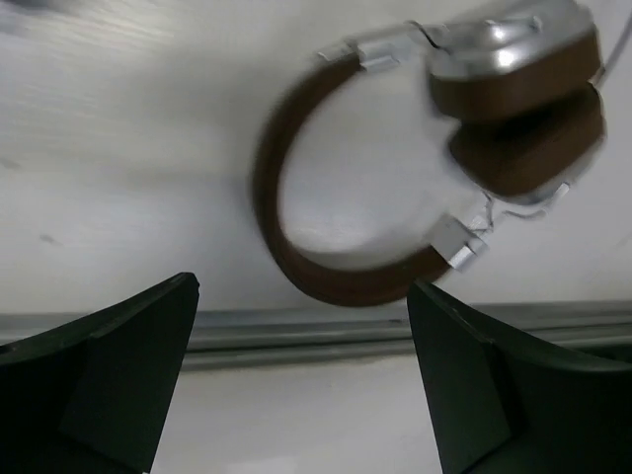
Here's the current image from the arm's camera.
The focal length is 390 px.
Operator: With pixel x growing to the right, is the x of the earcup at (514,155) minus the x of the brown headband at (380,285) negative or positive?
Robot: positive
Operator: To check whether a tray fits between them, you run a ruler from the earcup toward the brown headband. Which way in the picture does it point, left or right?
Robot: left
